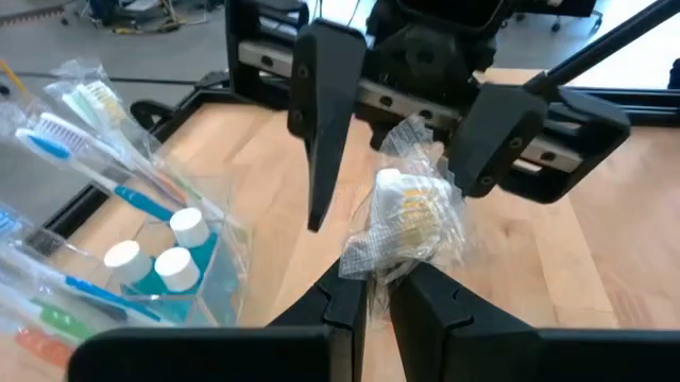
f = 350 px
Operator: Which is more close to camera, the point at (323, 94) or the wrapped toothbrush at pixel (409, 216)?
Robot: The wrapped toothbrush at pixel (409, 216) is nearer.
Operator: Checking: how far is the point at (183, 194) from my camera right now?
Robot: 28.9 centimeters or so.
Operator: Is the point at (408, 278) at less than 5 centimeters from the camera?
Robot: no
